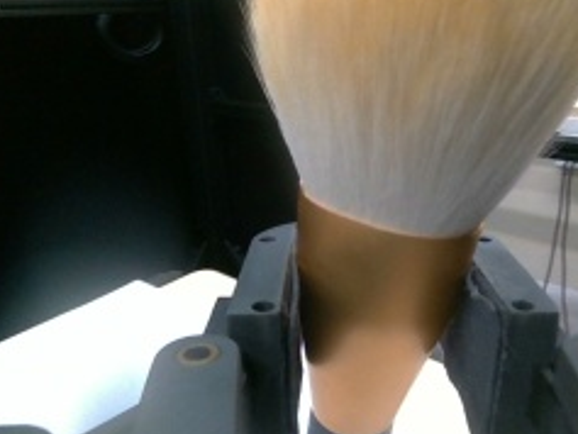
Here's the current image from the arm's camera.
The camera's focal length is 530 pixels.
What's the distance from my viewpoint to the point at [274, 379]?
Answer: Approximately 76 mm
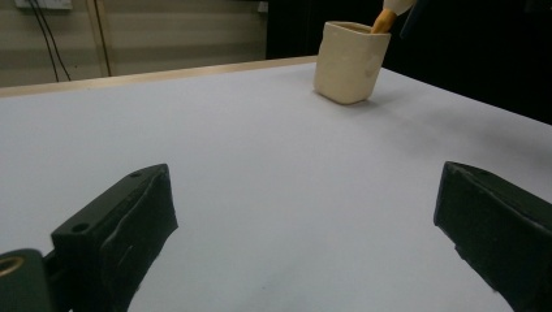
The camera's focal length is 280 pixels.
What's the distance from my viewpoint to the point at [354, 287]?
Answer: Approximately 186 mm
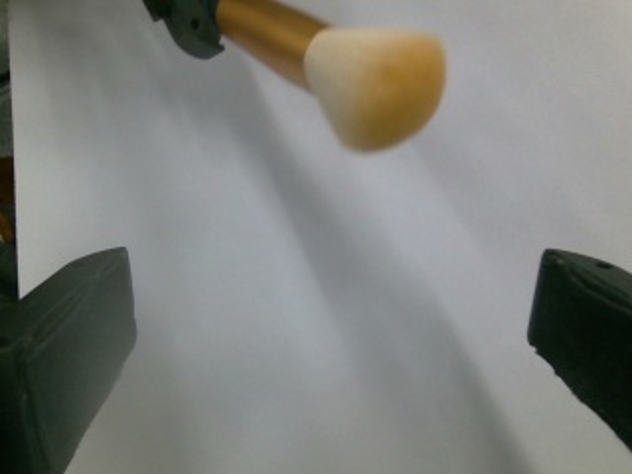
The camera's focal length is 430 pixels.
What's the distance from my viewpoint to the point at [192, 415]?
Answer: Approximately 145 mm
